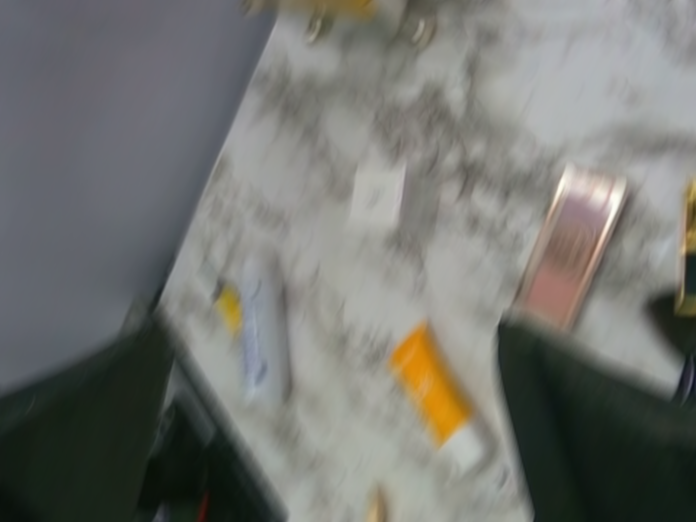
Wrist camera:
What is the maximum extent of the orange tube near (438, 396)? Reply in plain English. Along its longest axis, the orange tube near (438, 396) measures 0.118 meters.
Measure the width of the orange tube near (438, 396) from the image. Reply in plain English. Edge to edge, the orange tube near (438, 396) spans 0.035 meters.
